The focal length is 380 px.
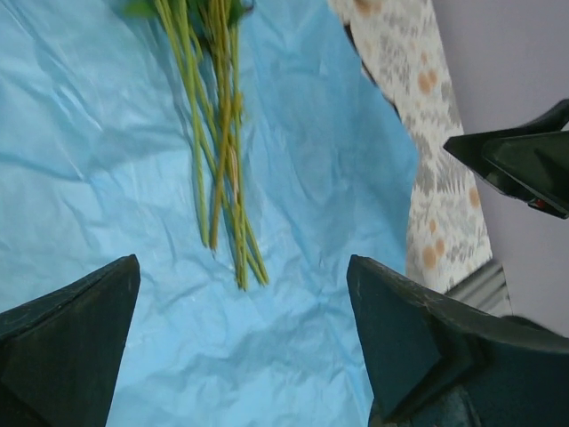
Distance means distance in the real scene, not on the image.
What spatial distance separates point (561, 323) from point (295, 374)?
0.63 metres

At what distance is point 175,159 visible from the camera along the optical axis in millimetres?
336

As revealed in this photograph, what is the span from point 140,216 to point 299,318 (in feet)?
0.66

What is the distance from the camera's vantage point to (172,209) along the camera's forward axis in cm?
33.5

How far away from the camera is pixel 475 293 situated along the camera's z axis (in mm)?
709

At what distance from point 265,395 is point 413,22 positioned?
2.175 ft

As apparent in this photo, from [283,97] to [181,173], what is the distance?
0.549 feet

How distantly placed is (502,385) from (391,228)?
45.0cm

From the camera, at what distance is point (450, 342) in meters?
0.08

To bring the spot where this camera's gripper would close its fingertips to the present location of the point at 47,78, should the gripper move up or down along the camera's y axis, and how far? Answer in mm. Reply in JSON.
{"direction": "up", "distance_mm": 120}

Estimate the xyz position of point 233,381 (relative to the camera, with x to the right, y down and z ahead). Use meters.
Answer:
(-0.047, 0.153, 0.344)

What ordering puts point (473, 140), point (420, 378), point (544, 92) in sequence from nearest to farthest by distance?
point (420, 378)
point (473, 140)
point (544, 92)

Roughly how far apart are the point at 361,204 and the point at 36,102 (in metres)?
0.35

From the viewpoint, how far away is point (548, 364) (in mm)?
53

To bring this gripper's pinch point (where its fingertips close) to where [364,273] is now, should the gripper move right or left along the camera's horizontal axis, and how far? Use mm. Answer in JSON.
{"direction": "right", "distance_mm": 42}

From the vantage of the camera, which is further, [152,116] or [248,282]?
[248,282]

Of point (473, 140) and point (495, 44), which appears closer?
point (473, 140)

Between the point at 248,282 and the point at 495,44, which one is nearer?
the point at 248,282

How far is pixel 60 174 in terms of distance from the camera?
264 millimetres

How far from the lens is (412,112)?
0.65m

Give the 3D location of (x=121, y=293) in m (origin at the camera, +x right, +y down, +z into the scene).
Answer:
(-0.054, 0.026, 0.122)

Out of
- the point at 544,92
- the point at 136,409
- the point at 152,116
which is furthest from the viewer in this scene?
the point at 544,92

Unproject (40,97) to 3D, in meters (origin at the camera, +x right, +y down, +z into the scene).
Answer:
(-0.176, -0.084, 0.259)

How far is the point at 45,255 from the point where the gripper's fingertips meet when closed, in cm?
18.7

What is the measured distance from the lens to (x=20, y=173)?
247 millimetres

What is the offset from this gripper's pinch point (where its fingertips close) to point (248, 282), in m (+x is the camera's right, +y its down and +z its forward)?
(-0.021, 0.048, 0.231)

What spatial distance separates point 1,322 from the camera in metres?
0.07
